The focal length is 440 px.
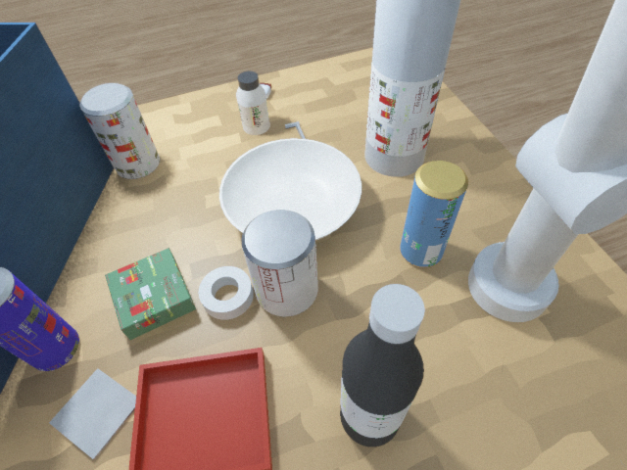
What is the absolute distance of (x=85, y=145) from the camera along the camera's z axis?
23.05 inches

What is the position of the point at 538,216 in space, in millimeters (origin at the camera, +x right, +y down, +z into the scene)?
(199, -16, 386)

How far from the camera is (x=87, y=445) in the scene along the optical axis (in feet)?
1.389

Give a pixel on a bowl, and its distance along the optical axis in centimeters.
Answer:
(292,184), 61.9 centimeters

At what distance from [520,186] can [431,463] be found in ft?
1.272

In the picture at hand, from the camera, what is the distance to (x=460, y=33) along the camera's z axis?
2130 mm

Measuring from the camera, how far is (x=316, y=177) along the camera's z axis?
61.8 centimetres

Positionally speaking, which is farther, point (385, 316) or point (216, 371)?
point (216, 371)

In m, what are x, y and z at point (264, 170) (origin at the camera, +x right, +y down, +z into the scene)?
(-0.070, -0.091, 0.619)

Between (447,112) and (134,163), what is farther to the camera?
(447,112)

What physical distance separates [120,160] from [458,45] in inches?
75.58

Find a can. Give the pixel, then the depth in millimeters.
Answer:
(281, 261), 415 millimeters

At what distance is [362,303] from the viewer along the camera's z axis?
508 mm

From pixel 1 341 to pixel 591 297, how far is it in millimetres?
617

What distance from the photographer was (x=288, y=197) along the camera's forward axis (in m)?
0.605

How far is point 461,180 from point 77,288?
0.463 meters

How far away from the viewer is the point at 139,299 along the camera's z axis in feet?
1.606

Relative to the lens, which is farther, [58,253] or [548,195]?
[58,253]

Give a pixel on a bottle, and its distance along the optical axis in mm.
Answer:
(252, 104), 644 mm

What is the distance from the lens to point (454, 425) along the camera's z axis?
42.5 centimetres
